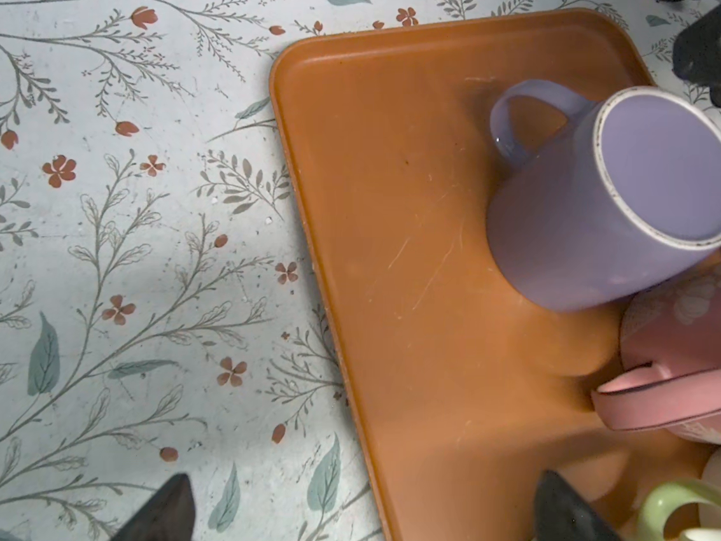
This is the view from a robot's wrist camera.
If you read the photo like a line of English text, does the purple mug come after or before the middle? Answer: after
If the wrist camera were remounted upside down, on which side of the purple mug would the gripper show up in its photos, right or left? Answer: right
